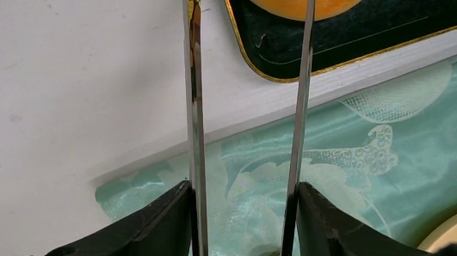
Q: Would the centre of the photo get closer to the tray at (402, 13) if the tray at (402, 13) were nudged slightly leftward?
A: yes
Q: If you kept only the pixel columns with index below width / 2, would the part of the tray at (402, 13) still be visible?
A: no
